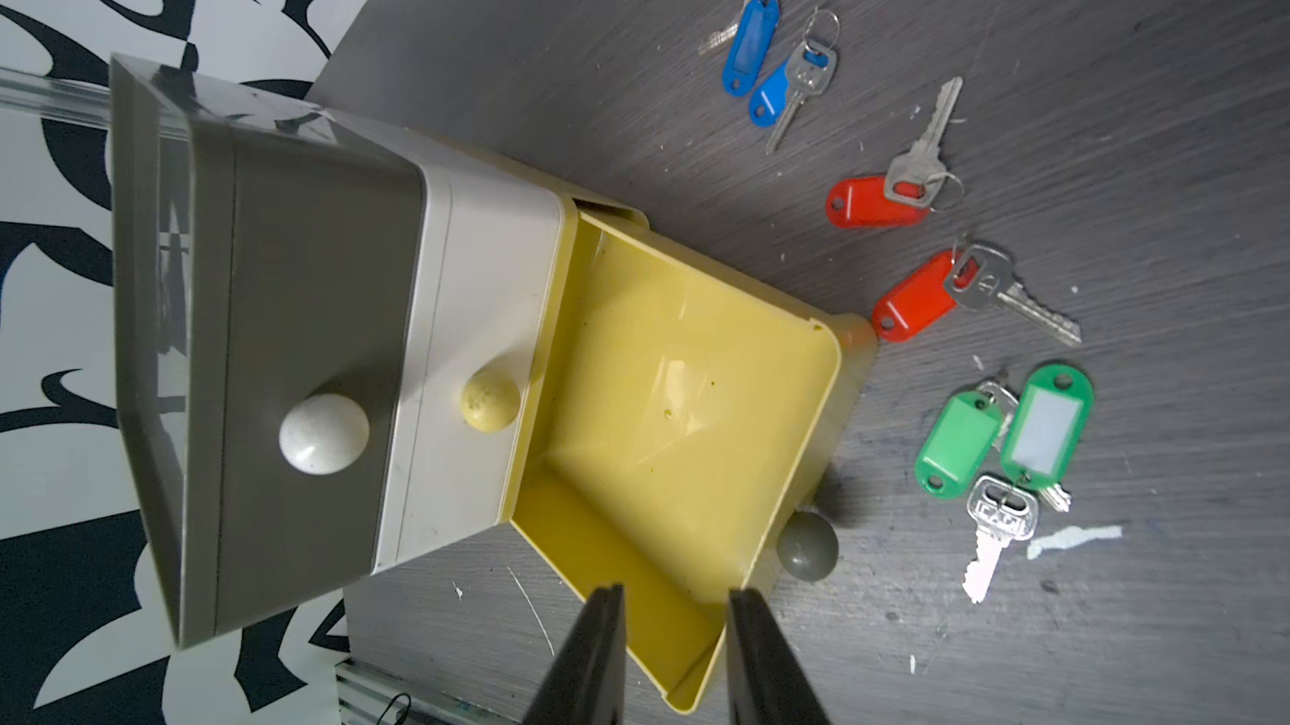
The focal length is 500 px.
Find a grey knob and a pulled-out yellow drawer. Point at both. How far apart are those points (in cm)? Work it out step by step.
Grey knob: at (806, 543), depth: about 22.9 cm
Pulled-out yellow drawer: at (675, 379), depth: about 31.9 cm
Difference in the image plane: about 8.8 cm
Depth difference = 31.9 - 22.9 = 9.0 cm
Straight-line distance = sqrt(difference in the image plane^2 + depth difference^2) = sqrt(8.8^2 + 9.0^2) = 12.6 cm
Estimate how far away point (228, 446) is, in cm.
17.9
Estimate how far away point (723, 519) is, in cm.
30.2
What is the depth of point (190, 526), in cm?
18.0
